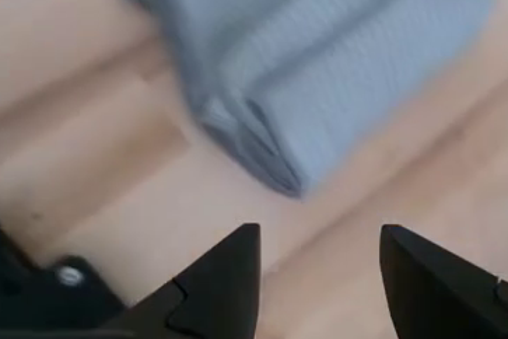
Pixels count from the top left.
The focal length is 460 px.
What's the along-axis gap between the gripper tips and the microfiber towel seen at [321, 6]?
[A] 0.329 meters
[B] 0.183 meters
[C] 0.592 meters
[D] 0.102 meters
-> [B]
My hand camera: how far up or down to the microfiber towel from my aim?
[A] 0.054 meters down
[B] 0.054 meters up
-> [B]
